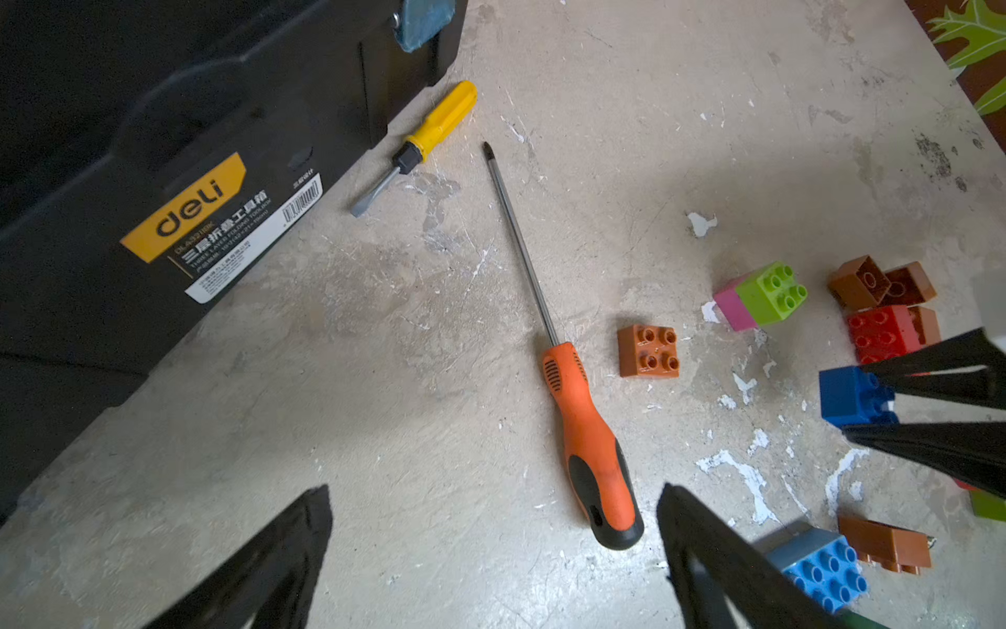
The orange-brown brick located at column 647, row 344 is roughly 3.7 centimeters across.
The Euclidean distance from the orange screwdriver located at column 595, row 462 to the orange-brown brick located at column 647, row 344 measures 8.4 centimeters.
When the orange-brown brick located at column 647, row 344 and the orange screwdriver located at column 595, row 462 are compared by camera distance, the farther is the orange-brown brick.
